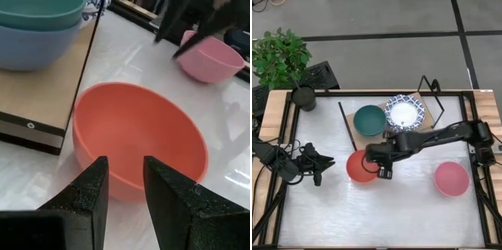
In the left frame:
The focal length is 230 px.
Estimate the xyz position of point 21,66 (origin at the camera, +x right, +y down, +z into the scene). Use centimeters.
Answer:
(-11.4, -6.5, 24.0)

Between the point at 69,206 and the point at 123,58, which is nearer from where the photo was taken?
the point at 69,206

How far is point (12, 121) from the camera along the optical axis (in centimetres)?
23.1

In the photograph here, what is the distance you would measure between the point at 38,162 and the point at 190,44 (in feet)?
0.705

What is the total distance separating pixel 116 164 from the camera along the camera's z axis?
0.276 metres

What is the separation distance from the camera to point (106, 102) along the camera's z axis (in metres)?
0.285

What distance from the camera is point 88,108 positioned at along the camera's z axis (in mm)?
266

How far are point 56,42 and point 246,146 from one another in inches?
15.63

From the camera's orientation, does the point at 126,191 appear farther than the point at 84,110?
No

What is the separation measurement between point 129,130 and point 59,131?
10.3 centimetres

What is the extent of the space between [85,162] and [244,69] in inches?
27.37

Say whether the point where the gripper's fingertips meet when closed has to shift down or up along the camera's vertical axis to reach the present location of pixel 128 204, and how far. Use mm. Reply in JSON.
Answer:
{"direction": "down", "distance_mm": 72}

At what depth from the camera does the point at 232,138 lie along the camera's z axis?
0.452m

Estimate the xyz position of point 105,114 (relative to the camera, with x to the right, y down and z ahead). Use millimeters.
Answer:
(-27, -13, 292)

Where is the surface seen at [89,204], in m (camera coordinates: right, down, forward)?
(-0.010, 0.022, 0.061)

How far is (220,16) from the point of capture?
0.225 m

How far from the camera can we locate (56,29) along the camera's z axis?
22.3 cm

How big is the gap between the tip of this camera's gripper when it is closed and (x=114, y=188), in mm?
97

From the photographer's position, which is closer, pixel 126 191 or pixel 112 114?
pixel 126 191

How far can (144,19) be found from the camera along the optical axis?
28.31 inches

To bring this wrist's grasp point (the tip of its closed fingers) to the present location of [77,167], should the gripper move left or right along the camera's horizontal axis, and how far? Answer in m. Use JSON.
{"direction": "left", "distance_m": 0.058}

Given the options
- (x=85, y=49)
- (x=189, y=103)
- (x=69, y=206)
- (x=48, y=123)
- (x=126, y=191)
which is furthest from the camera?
(x=189, y=103)

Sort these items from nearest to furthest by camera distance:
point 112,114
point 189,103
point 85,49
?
1. point 112,114
2. point 85,49
3. point 189,103

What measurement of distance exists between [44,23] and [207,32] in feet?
0.538

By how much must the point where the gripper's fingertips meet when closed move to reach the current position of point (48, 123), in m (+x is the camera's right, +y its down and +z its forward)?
(-0.082, -0.021, 0.126)

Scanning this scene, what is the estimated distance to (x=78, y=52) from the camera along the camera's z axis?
364 mm

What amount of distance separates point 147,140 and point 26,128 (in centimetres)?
15.4
